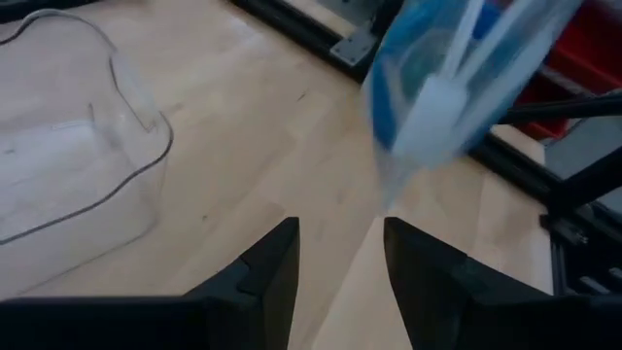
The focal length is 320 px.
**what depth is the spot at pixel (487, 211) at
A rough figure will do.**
18 inches

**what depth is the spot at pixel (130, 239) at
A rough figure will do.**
10 inches

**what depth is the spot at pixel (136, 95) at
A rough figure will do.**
14 inches

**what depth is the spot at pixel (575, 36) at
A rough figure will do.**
62 inches

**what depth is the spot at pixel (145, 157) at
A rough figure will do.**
12 inches

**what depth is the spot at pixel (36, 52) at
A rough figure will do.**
13 inches

